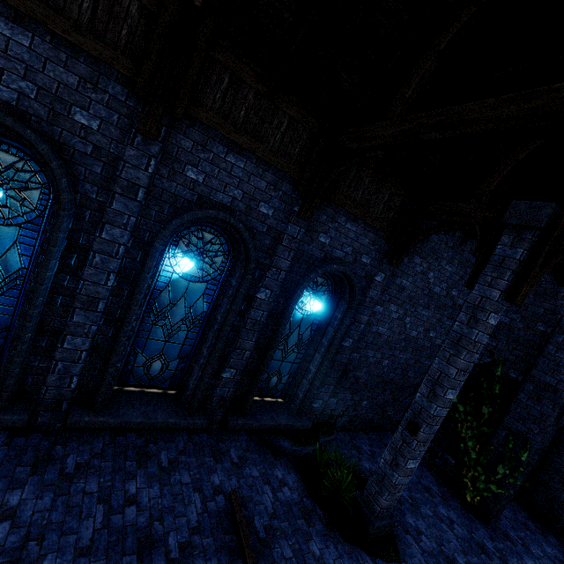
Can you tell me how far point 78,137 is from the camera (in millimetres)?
3930

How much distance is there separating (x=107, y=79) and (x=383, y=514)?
881cm

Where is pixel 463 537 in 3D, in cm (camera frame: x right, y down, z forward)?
(439, 616, 681)

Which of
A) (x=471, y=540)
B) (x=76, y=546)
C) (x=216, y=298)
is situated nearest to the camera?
(x=76, y=546)

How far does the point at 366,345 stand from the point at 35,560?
24.0 ft

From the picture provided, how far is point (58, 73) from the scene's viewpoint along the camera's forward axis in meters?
3.64

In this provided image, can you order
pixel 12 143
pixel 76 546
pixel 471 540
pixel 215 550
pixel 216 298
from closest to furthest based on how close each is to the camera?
pixel 76 546
pixel 12 143
pixel 215 550
pixel 216 298
pixel 471 540

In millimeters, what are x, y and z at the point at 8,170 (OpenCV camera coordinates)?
(-3881, -1581, 4000)

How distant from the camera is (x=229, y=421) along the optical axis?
6305mm

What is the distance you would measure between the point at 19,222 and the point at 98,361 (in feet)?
8.26

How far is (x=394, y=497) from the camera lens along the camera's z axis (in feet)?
18.4

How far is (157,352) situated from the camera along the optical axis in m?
5.83

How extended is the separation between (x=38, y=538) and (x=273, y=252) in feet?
17.6

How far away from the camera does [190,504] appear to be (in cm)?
482

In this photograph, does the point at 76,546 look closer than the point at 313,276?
Yes

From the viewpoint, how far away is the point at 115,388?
563cm

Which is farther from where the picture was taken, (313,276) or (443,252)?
(443,252)

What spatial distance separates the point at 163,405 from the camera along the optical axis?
5.80 metres

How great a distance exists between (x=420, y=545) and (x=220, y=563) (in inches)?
178

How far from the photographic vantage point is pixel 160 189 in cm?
457

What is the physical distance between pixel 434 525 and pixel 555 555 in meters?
4.13

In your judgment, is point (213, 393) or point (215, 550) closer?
point (215, 550)

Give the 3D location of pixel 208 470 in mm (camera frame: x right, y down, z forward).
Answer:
(-1460, 3732, 5594)
